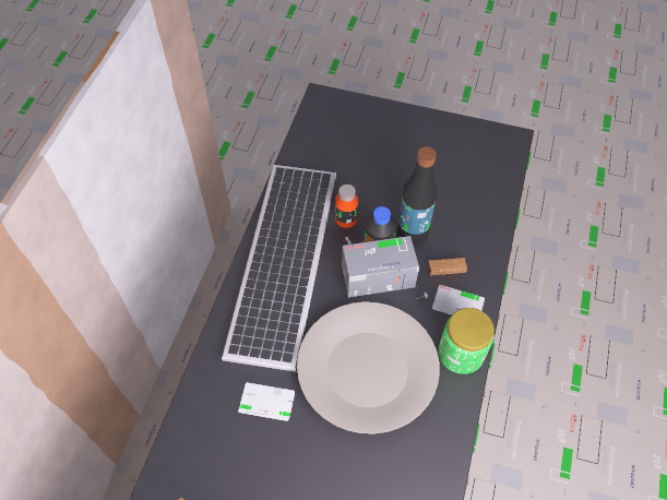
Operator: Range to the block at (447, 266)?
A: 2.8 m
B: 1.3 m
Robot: B
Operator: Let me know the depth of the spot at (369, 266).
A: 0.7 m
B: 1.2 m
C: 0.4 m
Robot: B
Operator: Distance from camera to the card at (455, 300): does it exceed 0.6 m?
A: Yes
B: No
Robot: A
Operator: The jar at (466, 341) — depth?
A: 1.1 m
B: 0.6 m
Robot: A
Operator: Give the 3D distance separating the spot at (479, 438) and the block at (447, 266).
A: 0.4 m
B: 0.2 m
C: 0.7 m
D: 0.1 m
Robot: C
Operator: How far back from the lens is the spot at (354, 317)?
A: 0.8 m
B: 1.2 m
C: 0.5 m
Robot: B
